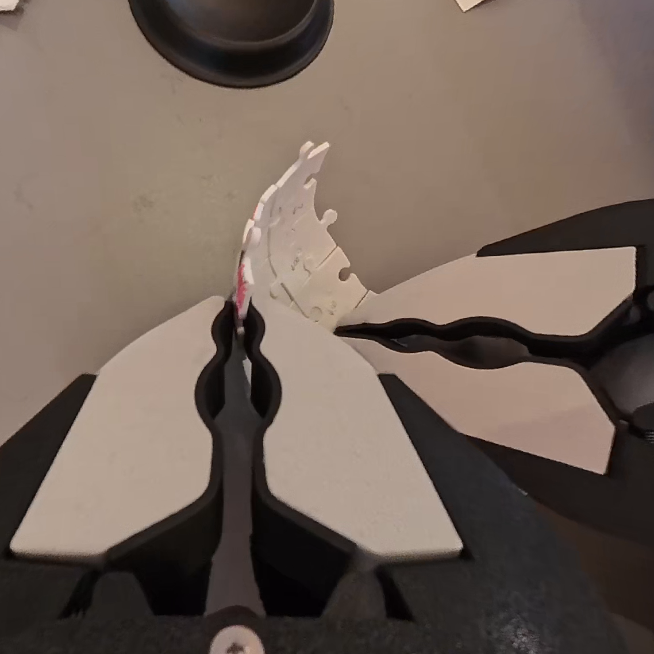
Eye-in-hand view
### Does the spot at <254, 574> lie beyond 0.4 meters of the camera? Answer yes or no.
no

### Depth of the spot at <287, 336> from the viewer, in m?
0.107 meters

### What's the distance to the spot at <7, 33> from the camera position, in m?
0.168 meters

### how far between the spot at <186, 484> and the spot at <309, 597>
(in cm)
13.1 centimeters

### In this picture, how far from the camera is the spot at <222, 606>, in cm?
16.4 centimeters

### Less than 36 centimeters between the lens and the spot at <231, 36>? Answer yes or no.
yes

